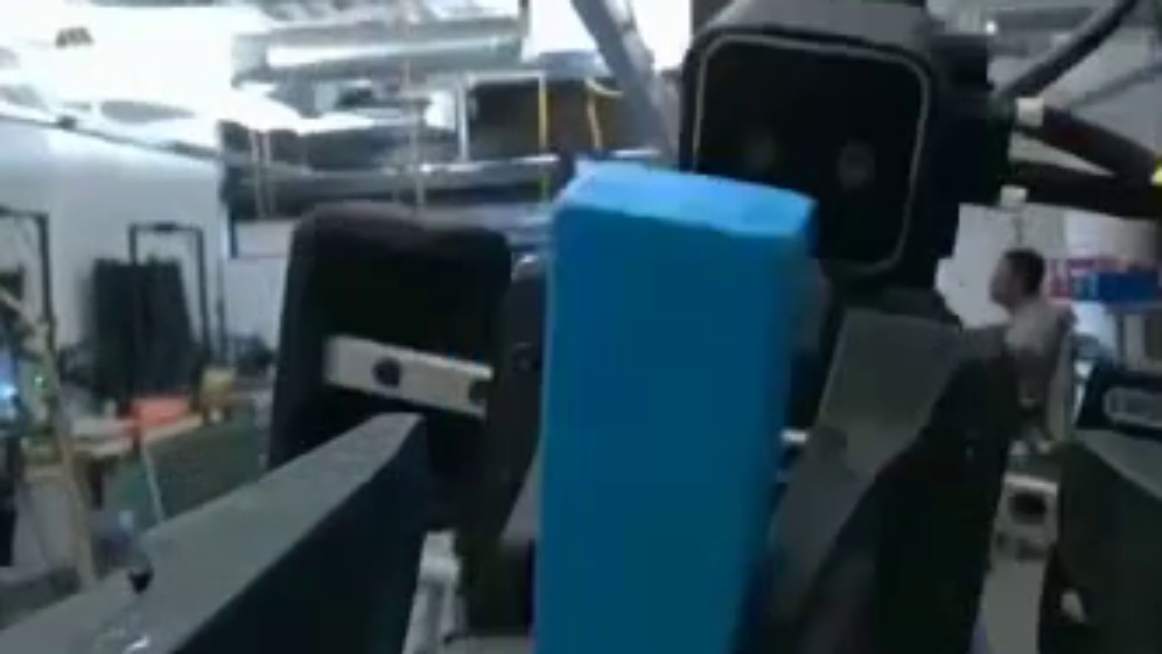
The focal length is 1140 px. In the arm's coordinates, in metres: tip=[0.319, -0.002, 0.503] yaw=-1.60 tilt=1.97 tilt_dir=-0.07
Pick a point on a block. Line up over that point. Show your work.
Block: pixel (670, 484)
Spot straight below the gripper: (764, 480)
Error right in the picture ≈ -0.009 m
Error up in the picture ≈ 0.010 m
Picture right, in the arm's axes = (cos(yaw), sin(yaw)) = (cos(-1.60), sin(-1.60)) = (-0.029, -1.000)
Picture up, in the arm's axes = (-sin(yaw), cos(yaw)) = (1.000, -0.029)
Move = error right × picture right + error up × picture up = -0.009 × (-0.029, -1.000) + 0.010 × (1.000, -0.029) = (0.010, 0.009) m
Goal = tip + move = (0.319, -0.002) + (0.010, 0.009) = (0.329, 0.007) m
Length of the move = √(0.010² + 0.009²) = 0.013 m
Lined up to begin with (within 0.02 m)? 0.013 < 0.02, so yes
